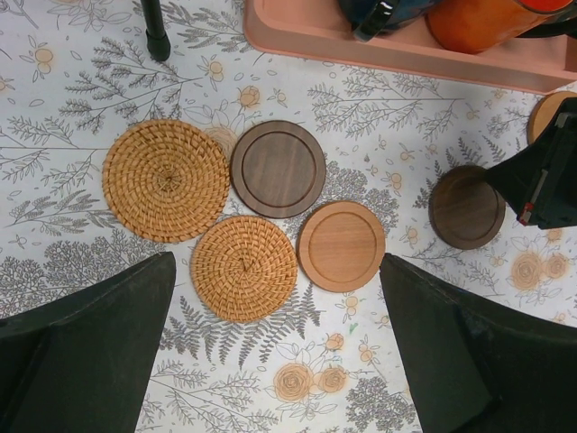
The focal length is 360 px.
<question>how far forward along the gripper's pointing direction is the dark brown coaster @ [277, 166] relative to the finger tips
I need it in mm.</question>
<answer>164mm.</answer>
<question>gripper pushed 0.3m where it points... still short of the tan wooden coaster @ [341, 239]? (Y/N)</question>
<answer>N.</answer>
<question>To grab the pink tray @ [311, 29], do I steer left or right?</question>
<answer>Right.</answer>
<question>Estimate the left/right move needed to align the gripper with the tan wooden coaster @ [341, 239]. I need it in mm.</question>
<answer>Right 58mm.</answer>
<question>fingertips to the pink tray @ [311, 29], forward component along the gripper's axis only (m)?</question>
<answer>0.228m.</answer>
